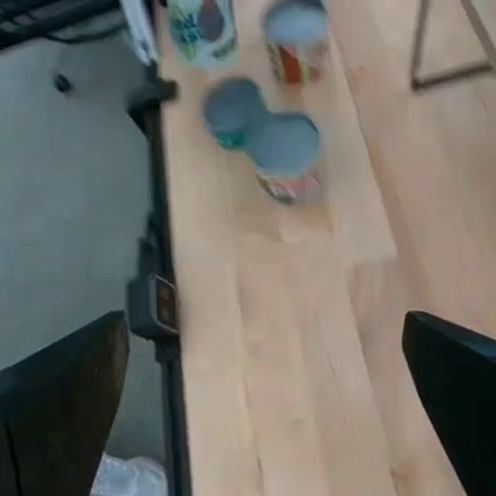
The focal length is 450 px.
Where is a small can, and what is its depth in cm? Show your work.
Position in the image: (296, 39)
Endpoints: (266, 42), (327, 42)
Apparent span = 327 - 266 = 61 px
Actual span ≈ 5.9 cm
Depth = focal length · actual span / apparent span = 450 · 5.9 / 61 = 43.5 cm
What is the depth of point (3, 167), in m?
1.729
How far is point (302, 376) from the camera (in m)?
0.351
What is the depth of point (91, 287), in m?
1.411
